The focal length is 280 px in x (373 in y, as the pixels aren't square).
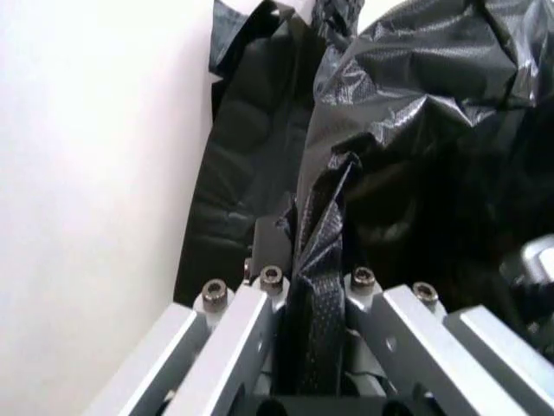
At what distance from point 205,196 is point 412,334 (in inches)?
12.90

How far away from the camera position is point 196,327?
8.2 centimetres

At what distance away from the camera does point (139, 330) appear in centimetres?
41.3

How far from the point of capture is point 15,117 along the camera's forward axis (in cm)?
30.3

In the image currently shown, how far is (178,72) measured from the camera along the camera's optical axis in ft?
1.18

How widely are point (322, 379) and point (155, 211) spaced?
34.9 cm

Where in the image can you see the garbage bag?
(415, 112)

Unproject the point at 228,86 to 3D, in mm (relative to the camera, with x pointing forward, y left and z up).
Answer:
(329, 54, 108)

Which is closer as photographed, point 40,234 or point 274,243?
point 274,243

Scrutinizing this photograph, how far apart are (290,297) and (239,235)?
30.6cm

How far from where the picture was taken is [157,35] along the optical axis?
34.2cm

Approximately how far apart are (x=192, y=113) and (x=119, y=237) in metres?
0.16

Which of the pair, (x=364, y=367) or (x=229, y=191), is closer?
(x=364, y=367)

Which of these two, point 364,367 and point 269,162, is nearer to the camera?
point 364,367

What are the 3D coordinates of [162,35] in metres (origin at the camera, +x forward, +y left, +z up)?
(0.344, 0.140, 0.161)

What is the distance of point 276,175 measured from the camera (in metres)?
0.40

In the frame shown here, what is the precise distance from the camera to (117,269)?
38.2 cm

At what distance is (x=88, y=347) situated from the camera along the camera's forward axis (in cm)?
38.9
